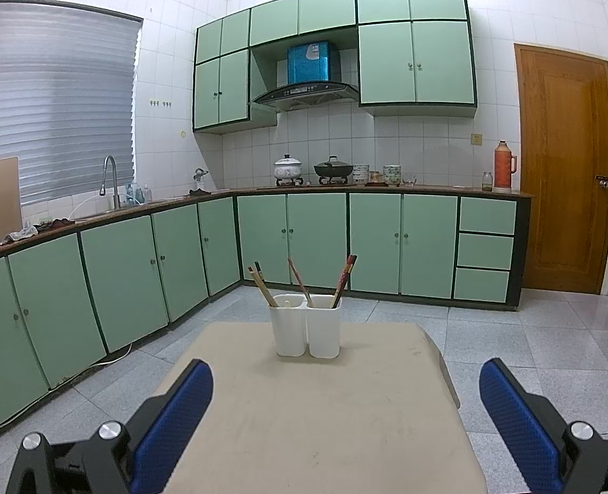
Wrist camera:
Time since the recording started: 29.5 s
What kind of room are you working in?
I'm in a kitchen with tiled walls and a tiled floor.
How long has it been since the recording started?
It has been 29.5 seconds since the recording started.
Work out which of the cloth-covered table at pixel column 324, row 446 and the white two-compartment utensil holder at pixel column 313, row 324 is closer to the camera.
the cloth-covered table
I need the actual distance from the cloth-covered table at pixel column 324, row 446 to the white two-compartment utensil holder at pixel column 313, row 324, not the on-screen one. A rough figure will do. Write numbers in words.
twenty-eight centimetres
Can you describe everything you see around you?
A beige-covered table is in front of me, with a white two-part holder containing several thin sticks or brushes. Behind it, pale green cabinets run along the walls, with pots on the stove under a range hood and a red flask on the counter to the right. There is a window with closed blinds on the left and a brown wooden door on the right.
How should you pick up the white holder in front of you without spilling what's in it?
I should grip it gently by its sides, keep it upright and lift it slowly so the sticks inside don't tip out.
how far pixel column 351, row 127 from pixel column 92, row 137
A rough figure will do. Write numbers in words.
two hundred three centimetres
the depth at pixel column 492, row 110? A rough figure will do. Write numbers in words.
two hundred five centimetres
